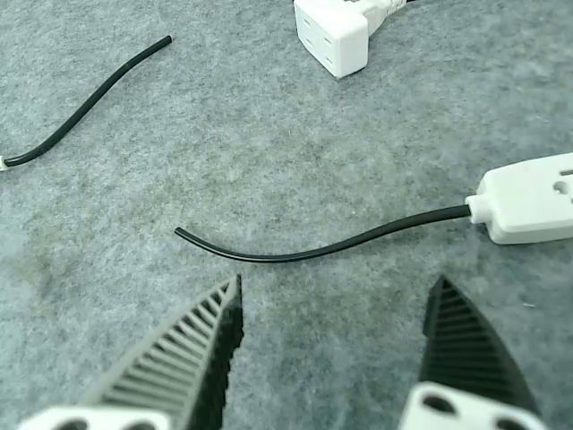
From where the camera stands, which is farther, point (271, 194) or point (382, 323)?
point (271, 194)

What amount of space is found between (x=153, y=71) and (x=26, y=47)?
0.114m

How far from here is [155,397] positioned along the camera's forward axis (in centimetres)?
7.8

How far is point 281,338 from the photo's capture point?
0.537 feet

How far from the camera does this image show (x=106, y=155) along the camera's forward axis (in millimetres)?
226

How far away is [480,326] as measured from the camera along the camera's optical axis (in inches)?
3.39

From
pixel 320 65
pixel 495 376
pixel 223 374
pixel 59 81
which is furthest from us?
pixel 59 81

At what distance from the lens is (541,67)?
0.656 feet

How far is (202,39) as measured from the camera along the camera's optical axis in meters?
0.258

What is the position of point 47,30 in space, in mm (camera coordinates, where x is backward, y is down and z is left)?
(-295, -135, 173)

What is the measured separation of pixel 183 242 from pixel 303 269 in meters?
0.060

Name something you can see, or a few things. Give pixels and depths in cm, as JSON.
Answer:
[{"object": "white outlet socket", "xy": [537, 198], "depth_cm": 15.3}]

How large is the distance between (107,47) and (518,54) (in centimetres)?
24.9

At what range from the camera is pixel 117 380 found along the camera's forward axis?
8.1 cm

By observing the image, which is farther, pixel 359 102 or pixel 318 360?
pixel 359 102

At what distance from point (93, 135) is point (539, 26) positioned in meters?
0.252

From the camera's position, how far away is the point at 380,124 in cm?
20.2

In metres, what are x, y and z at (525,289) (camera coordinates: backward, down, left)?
(-0.155, 0.028, -0.092)
